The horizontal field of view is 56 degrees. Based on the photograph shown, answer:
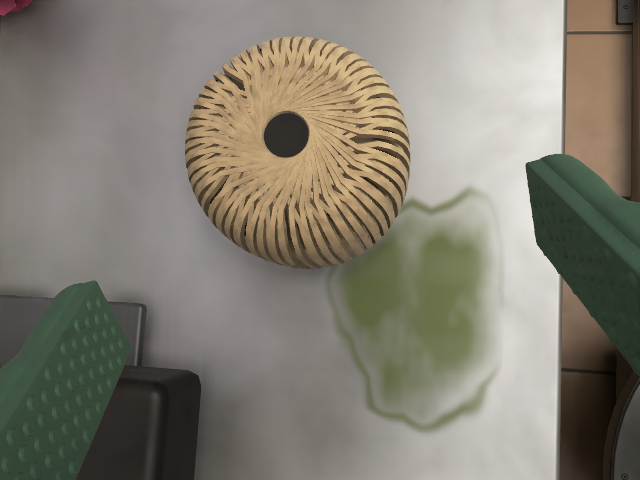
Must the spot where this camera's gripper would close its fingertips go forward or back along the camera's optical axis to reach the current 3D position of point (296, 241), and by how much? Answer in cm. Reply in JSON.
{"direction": "forward", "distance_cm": 3.7}

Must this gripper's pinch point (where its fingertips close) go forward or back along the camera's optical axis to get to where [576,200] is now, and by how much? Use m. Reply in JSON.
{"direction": "back", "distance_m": 0.032}

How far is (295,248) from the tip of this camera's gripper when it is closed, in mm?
40

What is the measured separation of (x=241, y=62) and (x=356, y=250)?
0.237 ft

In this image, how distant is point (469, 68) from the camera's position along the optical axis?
0.820 feet

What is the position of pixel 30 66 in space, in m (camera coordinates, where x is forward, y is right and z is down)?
(0.278, -0.134, -0.080)

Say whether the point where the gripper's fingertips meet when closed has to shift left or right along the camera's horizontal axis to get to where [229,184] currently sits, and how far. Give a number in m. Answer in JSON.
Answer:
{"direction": "left", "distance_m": 0.026}

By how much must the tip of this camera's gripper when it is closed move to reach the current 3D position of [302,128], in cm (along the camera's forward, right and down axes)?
(3.7, -0.4, -3.9)

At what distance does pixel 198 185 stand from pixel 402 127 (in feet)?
0.218

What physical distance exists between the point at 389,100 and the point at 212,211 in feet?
0.213

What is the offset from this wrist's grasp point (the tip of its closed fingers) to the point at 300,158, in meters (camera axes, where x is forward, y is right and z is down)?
(0.035, -0.005, -0.030)

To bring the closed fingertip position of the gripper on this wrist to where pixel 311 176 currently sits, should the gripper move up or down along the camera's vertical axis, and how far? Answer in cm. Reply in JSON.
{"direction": "up", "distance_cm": 2.5}

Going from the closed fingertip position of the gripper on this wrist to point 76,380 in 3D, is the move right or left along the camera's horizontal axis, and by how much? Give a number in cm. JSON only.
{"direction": "left", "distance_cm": 5.0}

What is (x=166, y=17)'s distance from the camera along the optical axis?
271mm

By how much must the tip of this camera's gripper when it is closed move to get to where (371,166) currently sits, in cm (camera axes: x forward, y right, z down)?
(3.3, 1.7, -2.7)

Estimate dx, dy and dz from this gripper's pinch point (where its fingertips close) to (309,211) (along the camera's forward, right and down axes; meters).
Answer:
(0.033, -0.002, -0.014)

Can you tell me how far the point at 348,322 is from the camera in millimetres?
245

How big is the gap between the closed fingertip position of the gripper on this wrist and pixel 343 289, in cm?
10.2

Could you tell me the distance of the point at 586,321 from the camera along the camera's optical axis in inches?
41.09

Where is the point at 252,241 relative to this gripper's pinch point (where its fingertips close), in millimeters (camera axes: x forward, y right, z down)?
(41, -20, -5)
